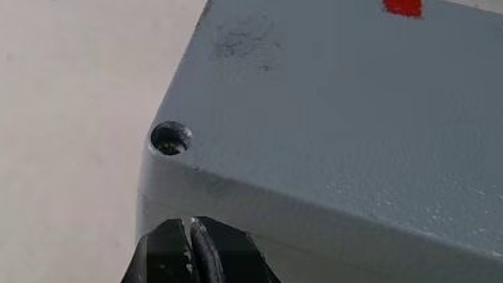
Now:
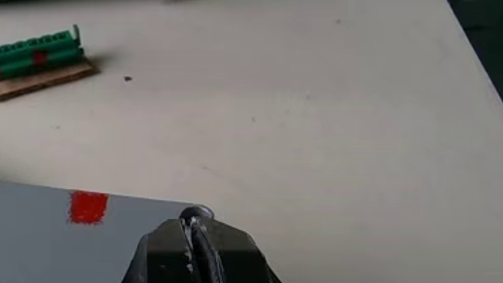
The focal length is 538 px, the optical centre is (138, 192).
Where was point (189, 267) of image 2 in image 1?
on the gripper
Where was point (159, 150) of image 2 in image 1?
hidden
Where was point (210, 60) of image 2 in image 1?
out of view
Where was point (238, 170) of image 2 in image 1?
hidden
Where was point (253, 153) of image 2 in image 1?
hidden
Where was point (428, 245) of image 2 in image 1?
out of view
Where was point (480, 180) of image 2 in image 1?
out of view
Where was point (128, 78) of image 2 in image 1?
out of view
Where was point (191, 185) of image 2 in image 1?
hidden
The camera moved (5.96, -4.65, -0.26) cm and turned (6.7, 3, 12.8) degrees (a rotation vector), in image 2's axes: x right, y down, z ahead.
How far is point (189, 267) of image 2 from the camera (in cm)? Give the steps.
In image 1: it moves with the camera, so can't triangulate
Depth by eye ≈ 7.4 cm
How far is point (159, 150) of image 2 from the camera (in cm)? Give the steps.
In image 1: hidden, so can't triangulate
Depth by eye ≈ 22.7 cm
